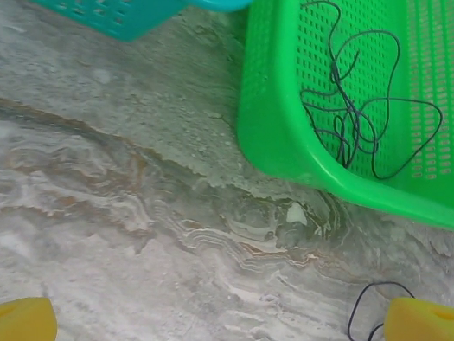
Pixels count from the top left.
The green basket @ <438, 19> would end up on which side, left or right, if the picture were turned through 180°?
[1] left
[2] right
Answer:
1
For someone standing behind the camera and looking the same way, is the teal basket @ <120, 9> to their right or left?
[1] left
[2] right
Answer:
1
